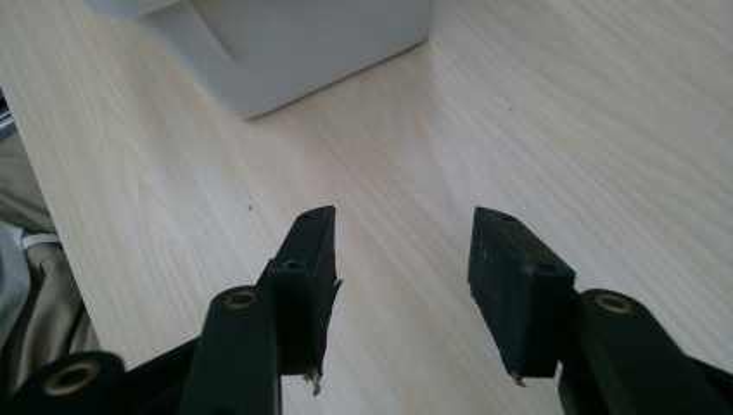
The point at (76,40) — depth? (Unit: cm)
Its depth is about 32.2 cm.
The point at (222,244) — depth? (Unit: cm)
Its depth is about 25.4 cm.
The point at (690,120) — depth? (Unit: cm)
Its depth is about 23.6 cm.
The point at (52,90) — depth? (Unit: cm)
Its depth is about 31.0 cm.
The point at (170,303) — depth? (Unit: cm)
Its depth is about 24.8 cm.
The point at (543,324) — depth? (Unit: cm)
Its depth is about 7.2 cm.
